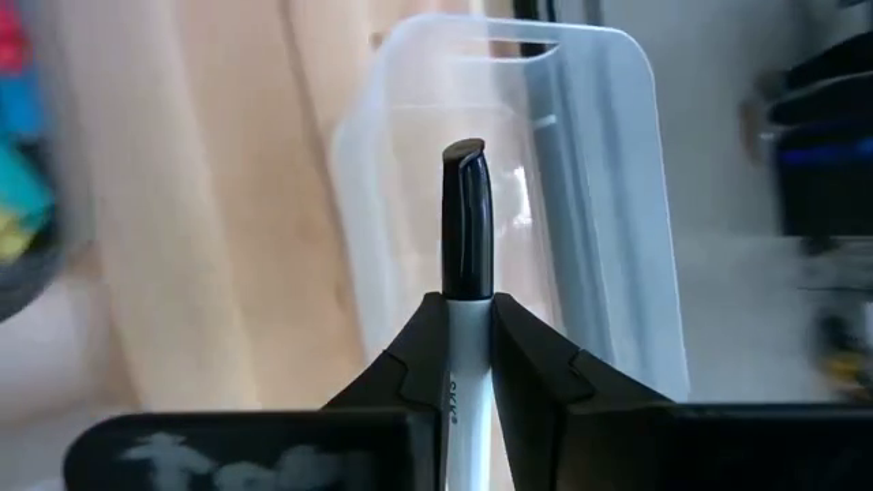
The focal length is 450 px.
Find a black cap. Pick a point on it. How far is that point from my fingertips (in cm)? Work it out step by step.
Where the fingertips would meet: pixel (476, 320), depth ≈ 10.9 cm
Black cap: pixel (464, 232), depth ≈ 9.9 cm
Ahead = object depth - fingertip depth = 9.9 - 10.9 = -1.0 cm
Right of the fingertips ≈ -0.4 cm
Down from the fingertips ≈ -2.1 cm
Distance = √(ahead² + right² + down²) = √((-1.0)² + (-0.4)² + (-2.1)²) = 2.4 cm
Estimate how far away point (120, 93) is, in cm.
17.7
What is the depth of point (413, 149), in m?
0.243
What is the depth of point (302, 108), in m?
0.214
